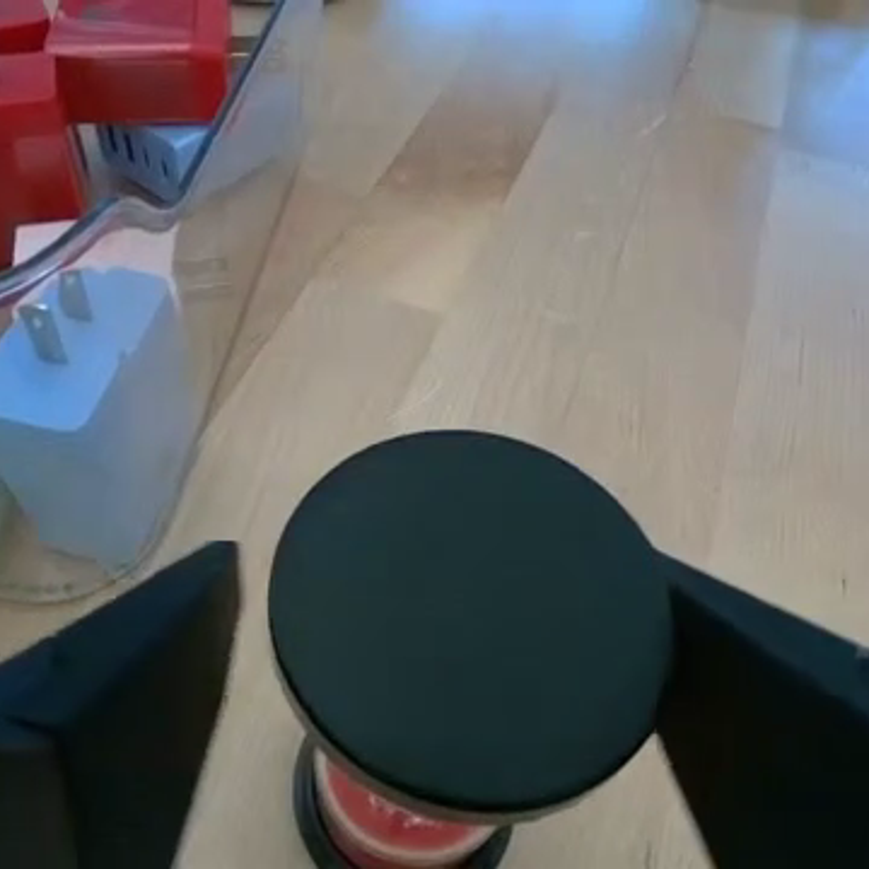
- Cropping away the half of the image without the blue block at (88, 418), which half would be kept, right or left? Answer in JSON.
- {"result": "left"}
- In a y-up frame laid over the photo, is the y component of the offset vector from the blue block at (88, 418) toward the round black cap at (469, 595) negative or positive? Answer in JSON.
- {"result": "negative"}
- To move the view from the round black cap at (469, 595) over to the blue block at (88, 418), should the frame pan left or right? Answer in JSON.
- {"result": "left"}
